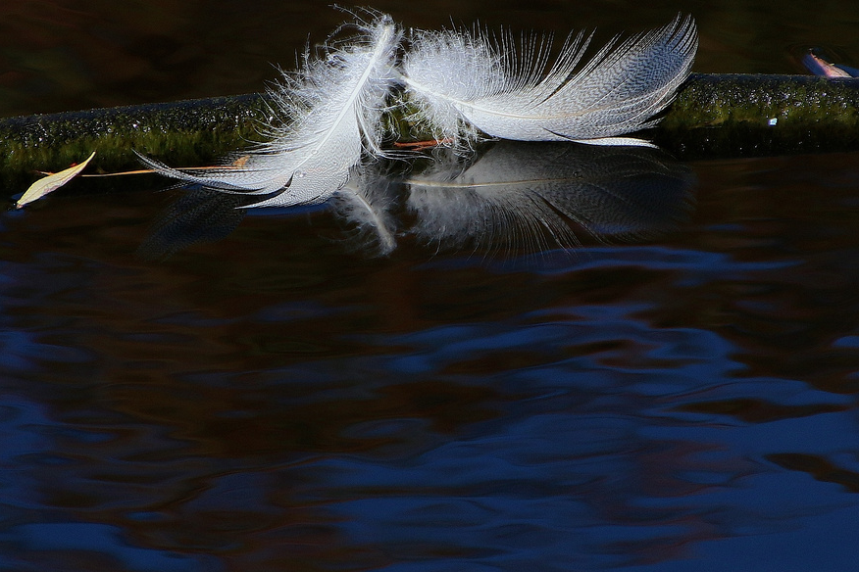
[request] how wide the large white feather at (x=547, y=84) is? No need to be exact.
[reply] Maybe 3cm.
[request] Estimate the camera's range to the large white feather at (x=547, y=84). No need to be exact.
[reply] I'd say 53cm.
